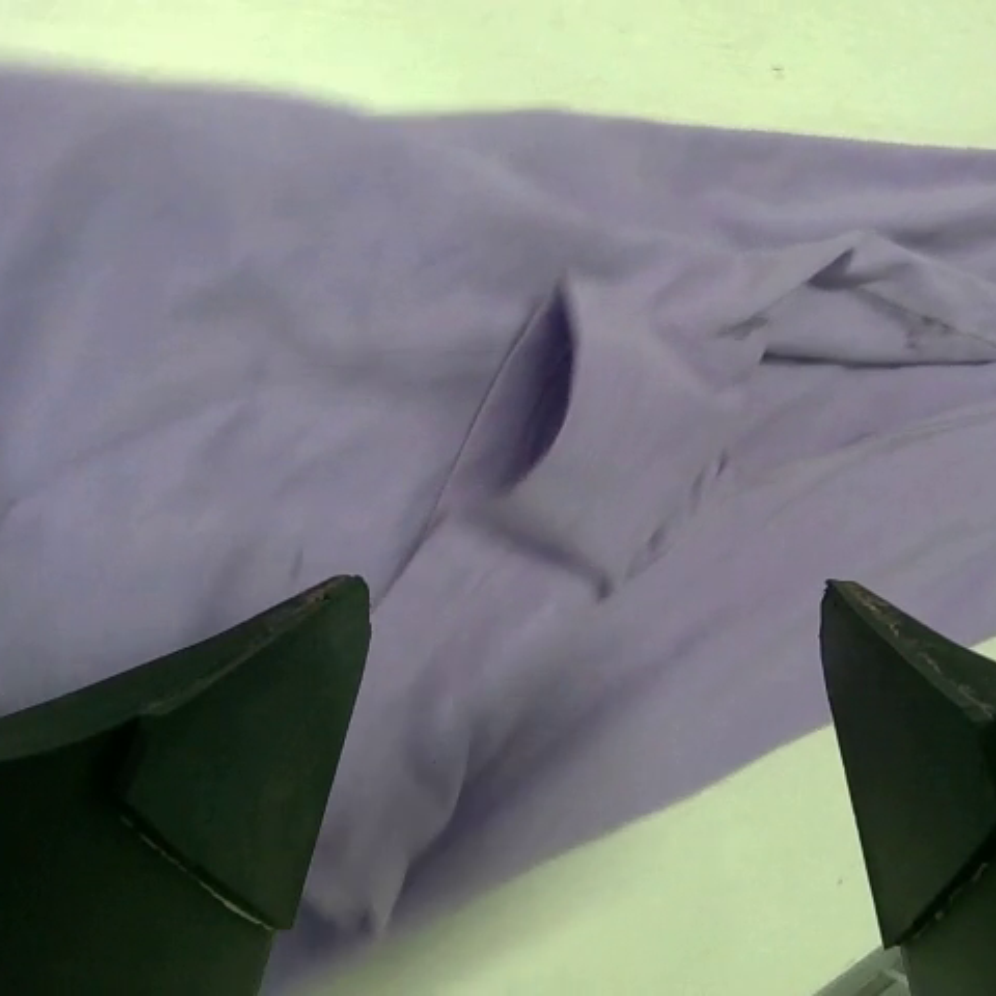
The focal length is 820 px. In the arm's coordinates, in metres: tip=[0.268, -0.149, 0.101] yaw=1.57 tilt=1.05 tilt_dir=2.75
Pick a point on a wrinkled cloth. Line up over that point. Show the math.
Wrinkled cloth: at (600, 384)
Going straight down, the gripper lands at: (425, 580)
Offset right in the picture ≈ 0.049 m
Offset up in the picture ≈ 0.057 m
Picture right, in the arm's axes = (cos(yaw), sin(yaw)) = (cos(1.57), sin(1.57)) = (0.001, 1.000)
Picture up, in the arm's axes = (-sin(yaw), cos(yaw)) = (-1.000, 0.001)
Move = offset right × picture right + offset up × picture up = 0.049 × (0.001, 1.000) + 0.057 × (-1.000, 0.001) = (-0.057, 0.049) m
Target = tip + move = (0.268, -0.149) + (-0.057, 0.049) = (0.211, -0.100) m
Distance to move = √((-0.057)² + 0.049²) = 0.075 m
Lined up to begin with (within 0.02 m)? 0.075 ≥ 0.02, so no
